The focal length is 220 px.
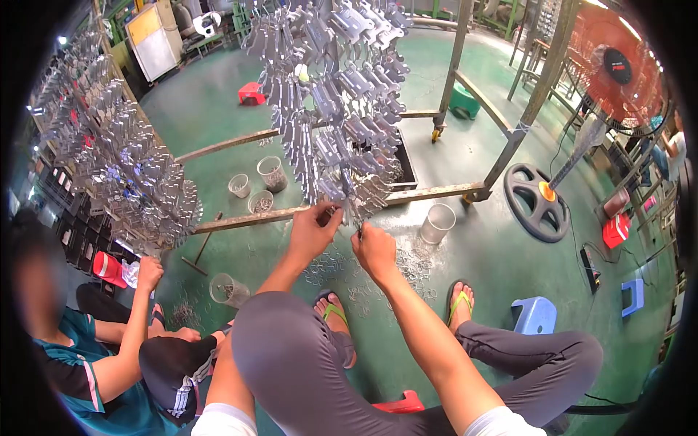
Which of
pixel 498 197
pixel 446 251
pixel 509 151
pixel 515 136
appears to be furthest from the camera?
pixel 498 197

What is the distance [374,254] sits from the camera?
45.2cm

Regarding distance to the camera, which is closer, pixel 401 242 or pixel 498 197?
pixel 401 242

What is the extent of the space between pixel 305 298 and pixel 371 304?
22.4 centimetres

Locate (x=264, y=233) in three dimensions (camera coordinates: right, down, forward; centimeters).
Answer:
(-35.5, 7.2, 85.7)

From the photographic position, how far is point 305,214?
40.2cm

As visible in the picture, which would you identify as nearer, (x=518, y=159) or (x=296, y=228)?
(x=296, y=228)

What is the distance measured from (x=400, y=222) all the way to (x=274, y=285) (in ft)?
1.97

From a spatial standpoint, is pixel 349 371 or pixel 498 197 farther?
pixel 498 197

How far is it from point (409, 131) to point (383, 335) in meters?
0.98

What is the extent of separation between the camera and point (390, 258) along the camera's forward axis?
449 millimetres

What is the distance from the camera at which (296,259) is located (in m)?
0.40

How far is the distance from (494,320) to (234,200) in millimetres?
1219

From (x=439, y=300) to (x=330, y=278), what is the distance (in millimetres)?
394

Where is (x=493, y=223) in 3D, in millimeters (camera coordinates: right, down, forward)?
(616, 34, 837)

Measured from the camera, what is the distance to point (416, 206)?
92.2 centimetres

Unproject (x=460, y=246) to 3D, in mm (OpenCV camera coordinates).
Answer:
(419, 118, 797)

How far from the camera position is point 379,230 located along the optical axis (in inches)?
18.52

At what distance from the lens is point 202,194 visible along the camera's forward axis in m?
0.98

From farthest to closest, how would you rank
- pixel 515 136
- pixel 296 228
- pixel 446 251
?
pixel 446 251, pixel 515 136, pixel 296 228

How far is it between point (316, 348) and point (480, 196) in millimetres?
838

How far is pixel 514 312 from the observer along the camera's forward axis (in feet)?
2.11

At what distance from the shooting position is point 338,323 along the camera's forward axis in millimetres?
614
